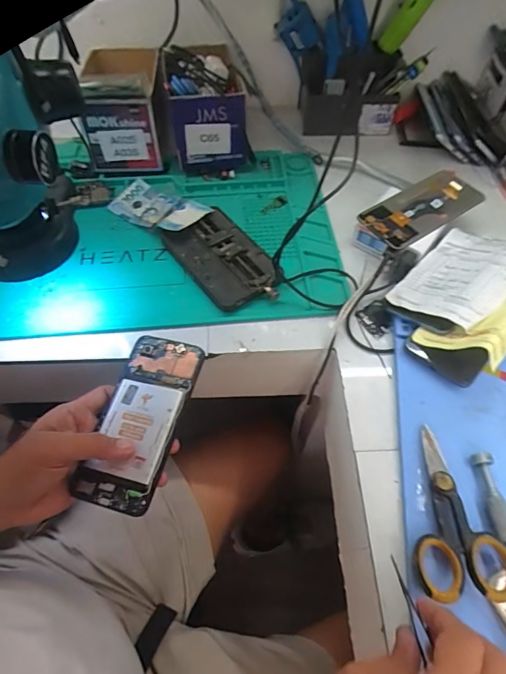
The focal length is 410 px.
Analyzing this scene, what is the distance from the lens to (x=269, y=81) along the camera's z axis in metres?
0.637

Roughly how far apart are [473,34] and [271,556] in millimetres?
1091

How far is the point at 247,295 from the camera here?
1.499ft

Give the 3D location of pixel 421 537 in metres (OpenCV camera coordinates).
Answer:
(0.139, 0.165, 0.329)

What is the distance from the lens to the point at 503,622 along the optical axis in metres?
0.299

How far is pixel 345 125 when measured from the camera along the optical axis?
643 millimetres

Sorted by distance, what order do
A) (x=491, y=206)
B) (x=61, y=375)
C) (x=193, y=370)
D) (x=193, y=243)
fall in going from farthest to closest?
(x=491, y=206)
(x=193, y=243)
(x=61, y=375)
(x=193, y=370)

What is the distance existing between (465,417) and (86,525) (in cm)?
45.0

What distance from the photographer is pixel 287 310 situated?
45.9 cm

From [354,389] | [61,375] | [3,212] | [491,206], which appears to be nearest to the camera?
[3,212]

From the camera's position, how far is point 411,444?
0.376 metres

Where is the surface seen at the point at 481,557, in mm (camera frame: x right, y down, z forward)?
(186, 180, 326)

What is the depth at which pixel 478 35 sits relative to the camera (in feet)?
2.038

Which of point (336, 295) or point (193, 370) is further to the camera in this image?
point (336, 295)

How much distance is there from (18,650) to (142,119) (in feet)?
1.835

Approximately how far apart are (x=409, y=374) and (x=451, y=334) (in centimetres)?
5.7

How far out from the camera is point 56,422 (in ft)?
1.146

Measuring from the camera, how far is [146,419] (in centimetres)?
37.3

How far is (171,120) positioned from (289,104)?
0.857ft

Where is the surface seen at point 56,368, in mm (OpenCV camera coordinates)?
(-213, 34, 442)

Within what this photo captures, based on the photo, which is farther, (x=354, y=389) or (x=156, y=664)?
(x=354, y=389)

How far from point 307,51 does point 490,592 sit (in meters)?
0.711

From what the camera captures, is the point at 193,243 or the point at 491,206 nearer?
the point at 193,243
